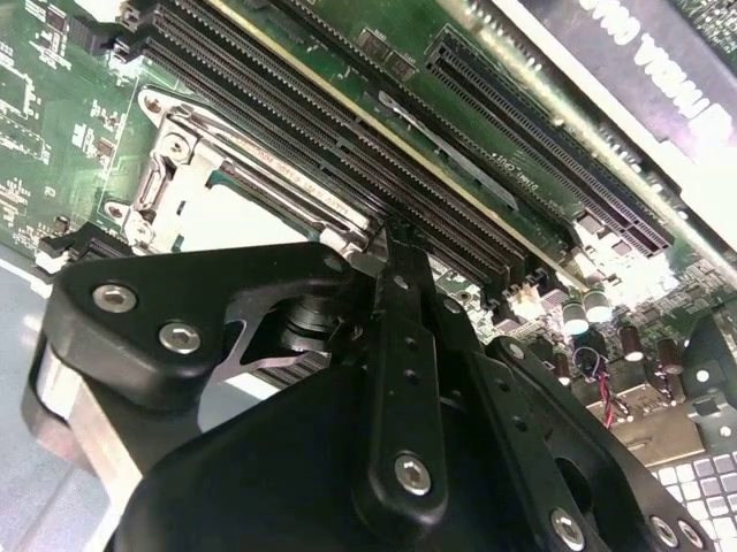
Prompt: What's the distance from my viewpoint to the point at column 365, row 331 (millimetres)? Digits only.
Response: 103

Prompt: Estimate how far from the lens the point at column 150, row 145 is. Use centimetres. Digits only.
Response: 15.4

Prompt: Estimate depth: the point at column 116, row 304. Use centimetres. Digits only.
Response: 7.0

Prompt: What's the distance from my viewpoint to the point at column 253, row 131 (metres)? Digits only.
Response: 0.141

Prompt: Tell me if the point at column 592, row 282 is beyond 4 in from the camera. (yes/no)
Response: Yes.

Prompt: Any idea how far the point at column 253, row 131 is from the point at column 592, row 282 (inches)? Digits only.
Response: 5.0

